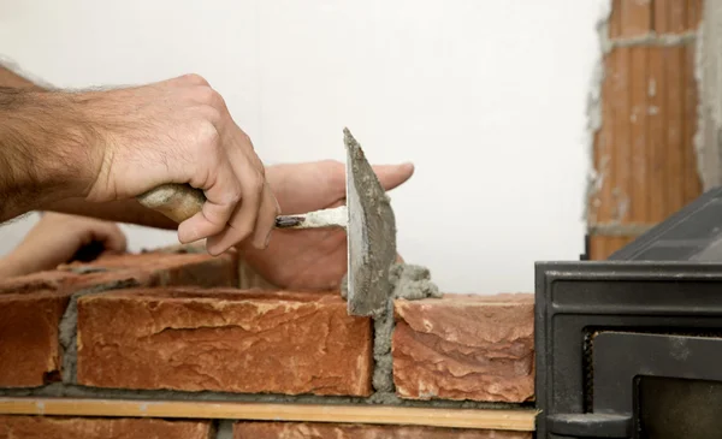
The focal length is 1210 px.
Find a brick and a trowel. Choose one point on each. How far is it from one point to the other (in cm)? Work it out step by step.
Brick: pixel (224, 342), depth ≈ 89.9 cm
Trowel: pixel (351, 218), depth ≈ 83.3 cm
Offset across the image ≈ 13.2 cm
Depth offset = 89.9 - 83.3 = 6.6 cm
Straight-line distance = sqrt(offset across the image^2 + depth offset^2) = sqrt(13.2^2 + 6.6^2) = 14.8 cm
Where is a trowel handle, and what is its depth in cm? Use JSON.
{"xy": [194, 202], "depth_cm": 85.0}
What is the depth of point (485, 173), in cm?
131.8
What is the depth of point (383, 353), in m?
0.892
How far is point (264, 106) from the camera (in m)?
1.339
